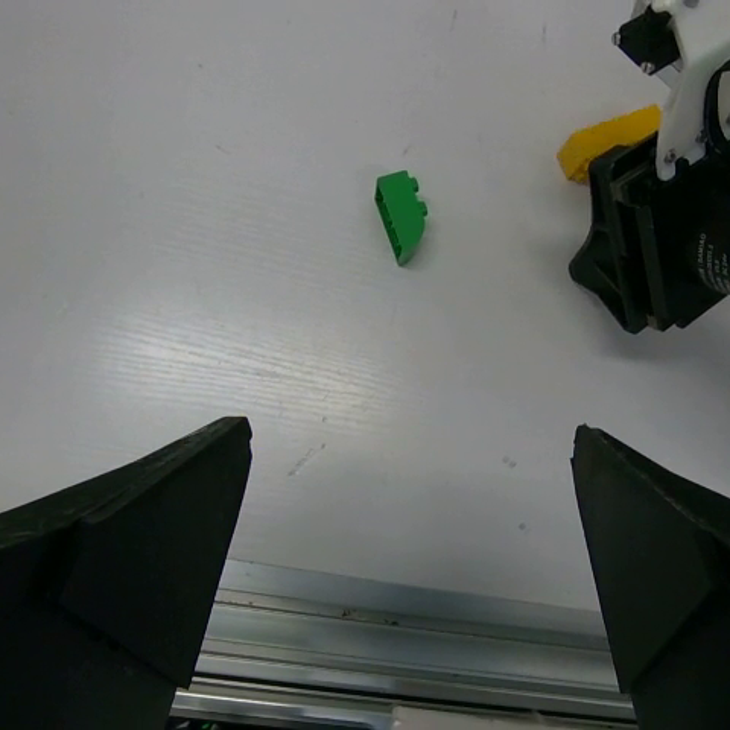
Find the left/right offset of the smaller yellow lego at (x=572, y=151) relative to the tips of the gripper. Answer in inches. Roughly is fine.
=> 4 inches right.
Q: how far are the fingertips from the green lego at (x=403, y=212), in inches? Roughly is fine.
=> 9 inches.
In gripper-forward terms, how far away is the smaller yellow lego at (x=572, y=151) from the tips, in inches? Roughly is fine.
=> 11 inches.
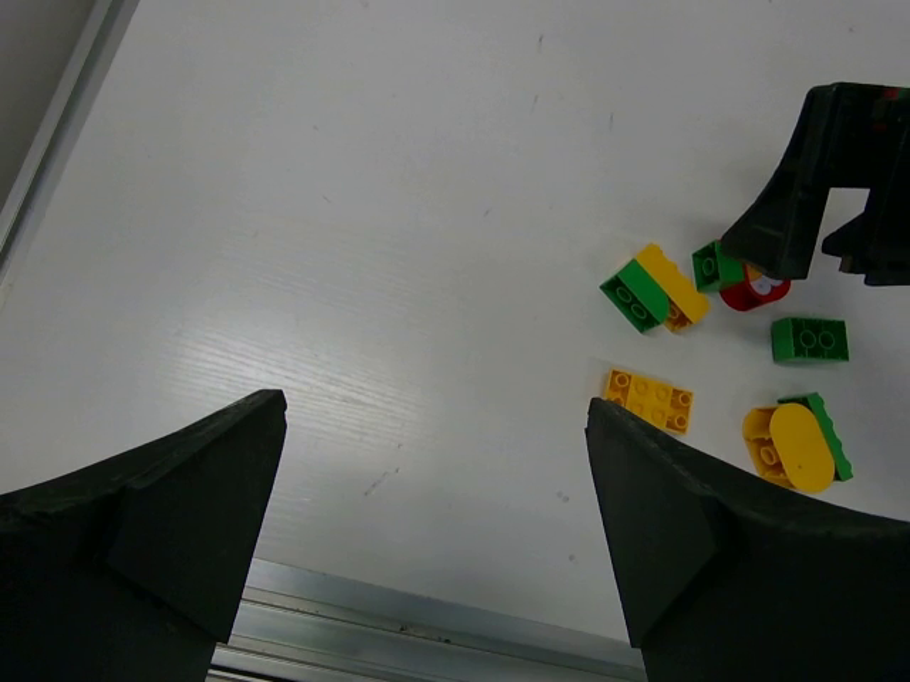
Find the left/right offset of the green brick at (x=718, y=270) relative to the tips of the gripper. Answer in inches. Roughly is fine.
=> 8 inches right.
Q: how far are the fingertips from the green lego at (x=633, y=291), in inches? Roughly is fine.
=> 11 inches.
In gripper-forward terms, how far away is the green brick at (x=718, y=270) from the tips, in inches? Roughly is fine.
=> 9 inches.
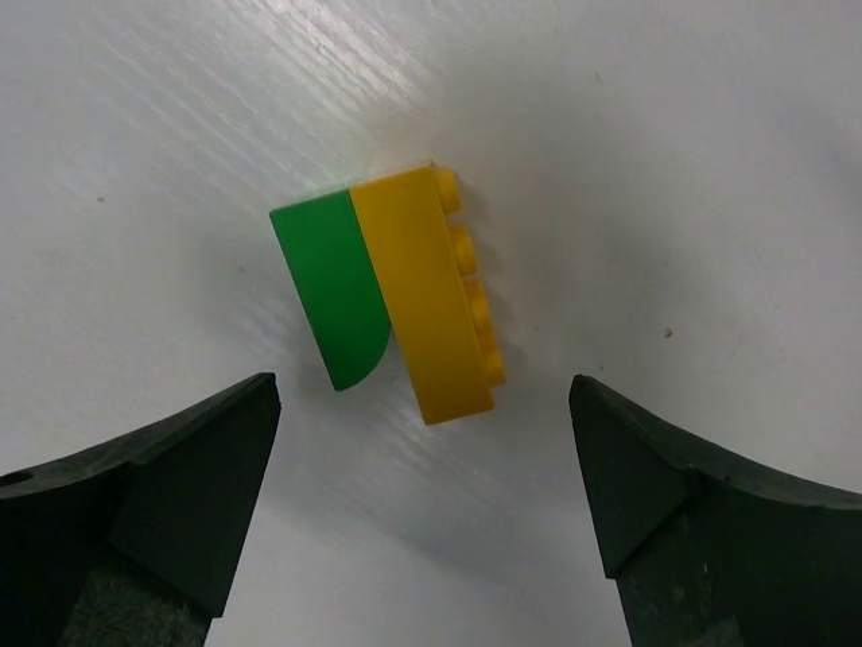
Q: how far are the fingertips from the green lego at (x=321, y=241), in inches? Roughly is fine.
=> 2 inches.
